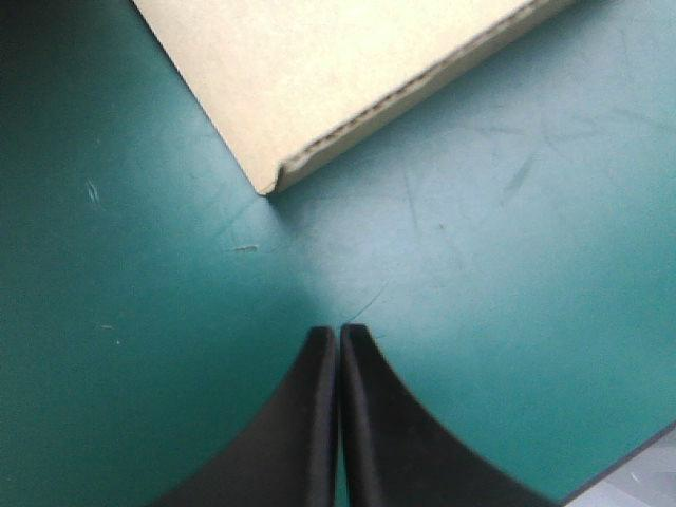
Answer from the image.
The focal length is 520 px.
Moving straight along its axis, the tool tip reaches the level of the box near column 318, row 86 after 8.1cm.
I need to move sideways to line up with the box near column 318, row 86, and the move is 0.6cm to the left.
